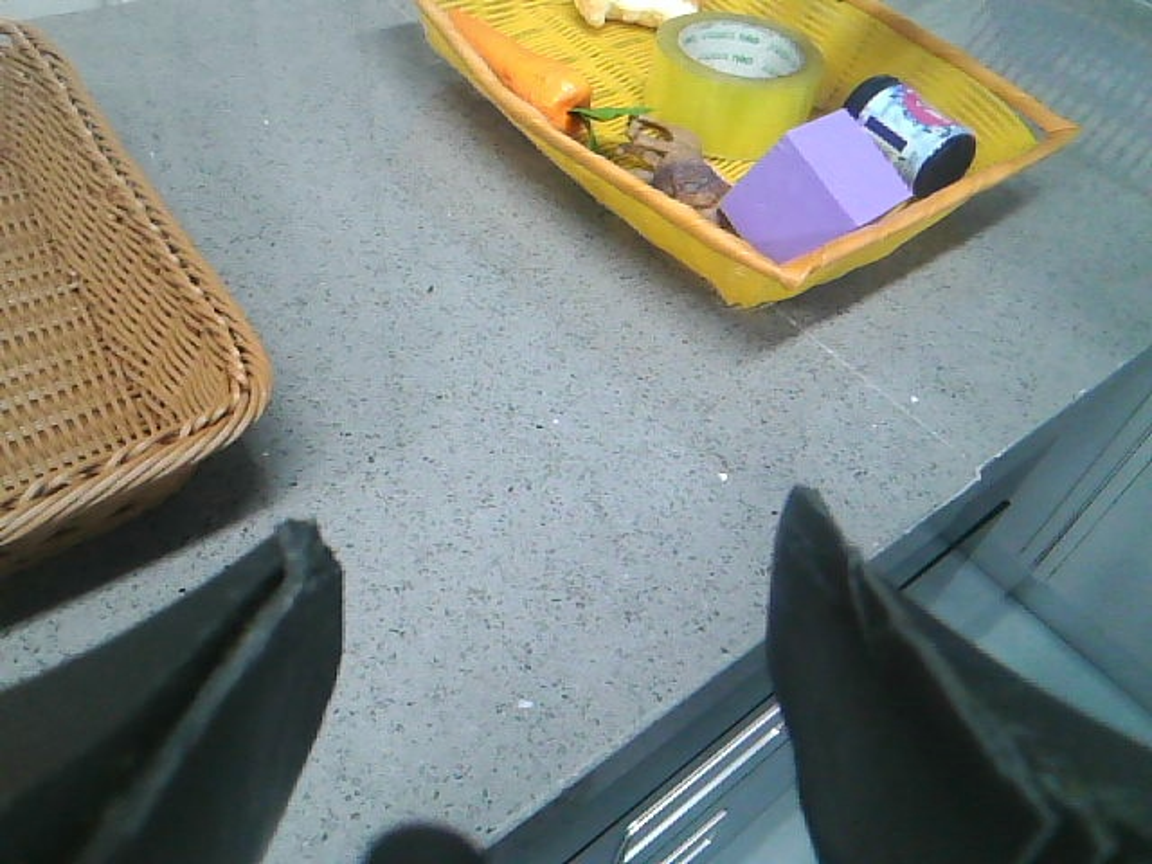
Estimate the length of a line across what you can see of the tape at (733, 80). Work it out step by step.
True size: about 10.3 cm
Edges: (653, 71), (814, 102)
Size in the image = sqrt((814 - 653)^2 + (102 - 71)^2) = 164 px
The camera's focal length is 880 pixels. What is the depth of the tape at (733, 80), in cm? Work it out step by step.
Distance from the camera = focal length * true size / size in the image = 880 * 10.3 / 164 = 55.3 cm
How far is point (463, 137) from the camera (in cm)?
56.9
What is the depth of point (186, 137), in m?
0.537
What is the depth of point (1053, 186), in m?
0.601
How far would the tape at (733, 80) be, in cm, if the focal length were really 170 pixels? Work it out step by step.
Distance from the camera = focal length * true size / size in the image = 170 * 10.3 / 164 = 10.7 cm
